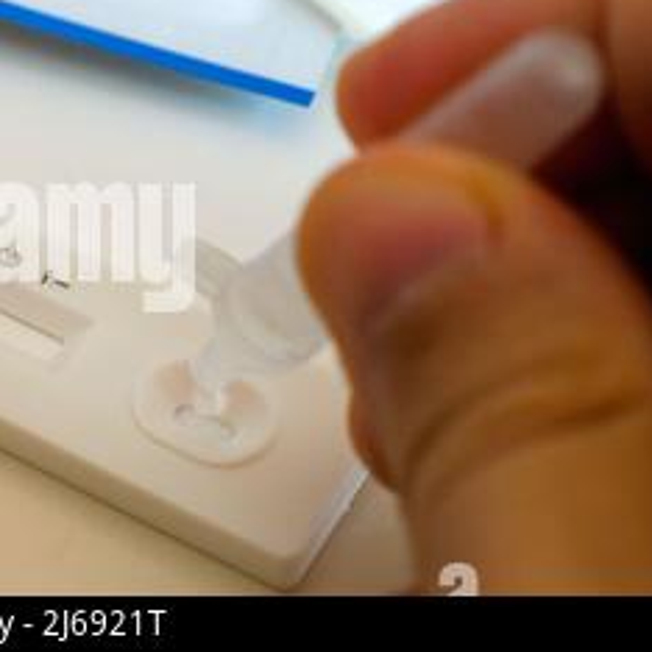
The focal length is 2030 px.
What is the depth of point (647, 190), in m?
0.155
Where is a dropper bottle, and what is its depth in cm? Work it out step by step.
Location: (277, 293)
Endpoints: (154, 433), (589, 43)
Size in pixels = sqrt((589 - 154)^2 + (433 - 43)^2) = 584 px
Actual size ≈ 4.5 cm
Distance from the camera = focal length * actual size / size in pixels = 2030 * 4.5 / 584 = 15.6 cm
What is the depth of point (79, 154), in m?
0.196
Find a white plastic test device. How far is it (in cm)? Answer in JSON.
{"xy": [40, 355], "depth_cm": 17.8}
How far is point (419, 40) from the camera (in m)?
0.151
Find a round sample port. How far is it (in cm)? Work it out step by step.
Location: (199, 427)
Endpoints: (135, 397), (271, 438)
Size in pixels = sqrt((271 - 135)^2 + (438 - 397)^2) = 142 px
Actual size ≈ 1.2 cm
Distance from the camera = focal length * actual size / size in pixels = 2030 * 1.2 / 142 = 17.2 cm
